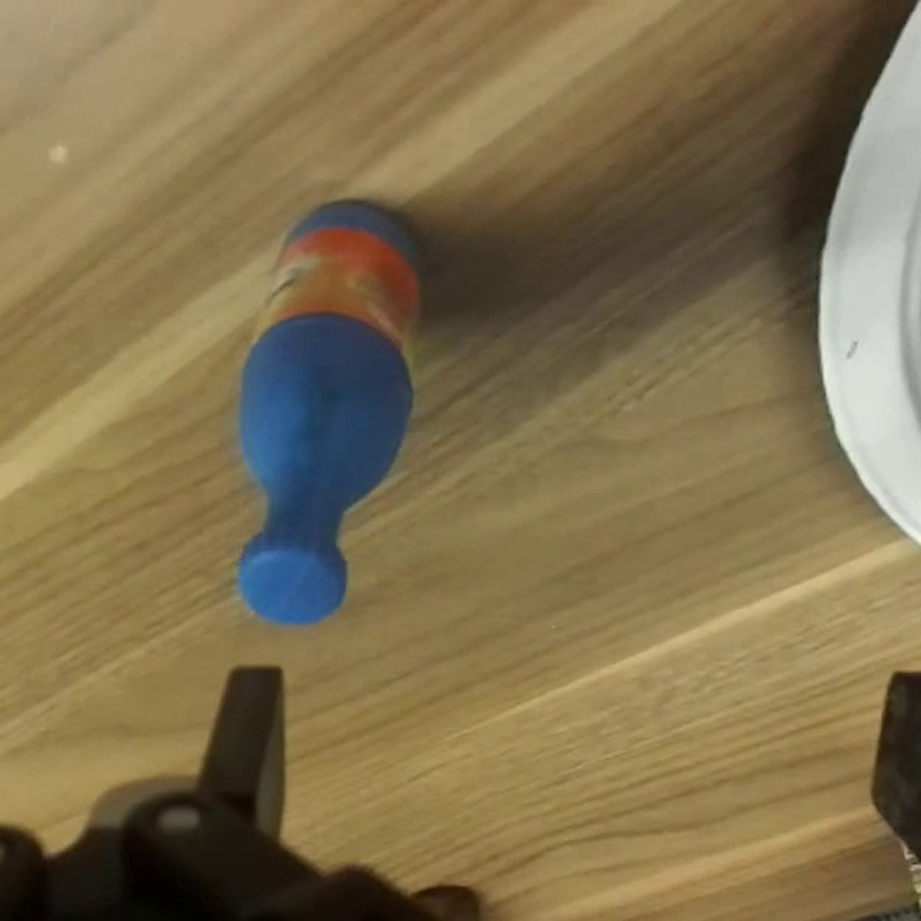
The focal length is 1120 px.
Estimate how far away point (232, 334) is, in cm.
27.2
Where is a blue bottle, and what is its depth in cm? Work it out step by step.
Pixel: (326, 375)
Opposite edges: (241, 405), (406, 421)
Apparent size = √((406 − 241)² + (421 − 405)²) = 166 px
True size ≈ 3.0 cm
Distance from the camera = focal length × true size ÷ apparent size = 1120 × 3.0 ÷ 166 = 20.2 cm
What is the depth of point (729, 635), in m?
0.326
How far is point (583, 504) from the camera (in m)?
0.298
